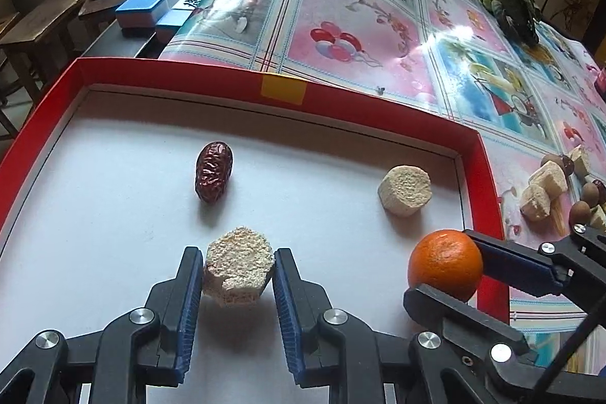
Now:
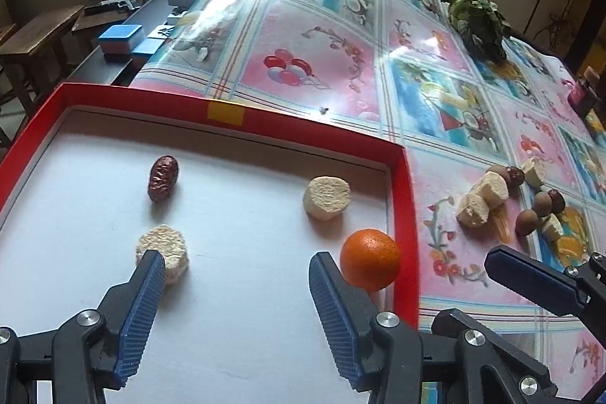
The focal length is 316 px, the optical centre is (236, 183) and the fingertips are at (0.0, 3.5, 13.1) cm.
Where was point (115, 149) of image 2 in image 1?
[144, 134]
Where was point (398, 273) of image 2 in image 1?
[481, 276]
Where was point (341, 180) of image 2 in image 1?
[421, 169]
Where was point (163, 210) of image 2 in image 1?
[217, 211]
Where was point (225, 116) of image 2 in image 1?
[281, 93]
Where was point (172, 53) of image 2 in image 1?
[205, 23]
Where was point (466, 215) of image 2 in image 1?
[531, 208]
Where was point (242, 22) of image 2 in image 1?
out of view
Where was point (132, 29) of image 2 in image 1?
[154, 0]
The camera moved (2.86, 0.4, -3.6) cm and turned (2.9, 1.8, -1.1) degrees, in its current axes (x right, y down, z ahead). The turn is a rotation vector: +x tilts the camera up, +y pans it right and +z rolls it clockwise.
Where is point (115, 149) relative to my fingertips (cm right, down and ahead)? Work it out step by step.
In image 1: (144, 134)
Lens distortion: too large to triangulate
Depth by eye ~ 21.1 cm
Right of the camera ~ -8.6 cm
Down from the camera ~ -2.5 cm
From the fingertips = (right, down, depth) - fingertips = (-8.6, -2.5, 21.1) - (0.0, 3.5, 13.1) = (-8.6, -6.0, 8.0) cm
Between the fingers? no
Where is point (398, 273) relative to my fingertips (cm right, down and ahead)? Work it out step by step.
In image 1: (481, 276)
Lens distortion: too large to triangulate
Depth by eye ~ 14.8 cm
Right of the camera ~ 8.7 cm
Down from the camera ~ 4.8 cm
From the fingertips = (right, down, depth) - fingertips = (8.7, 4.8, 14.8) - (0.0, 3.5, 13.1) = (8.7, 1.3, 1.7) cm
Between the fingers? no
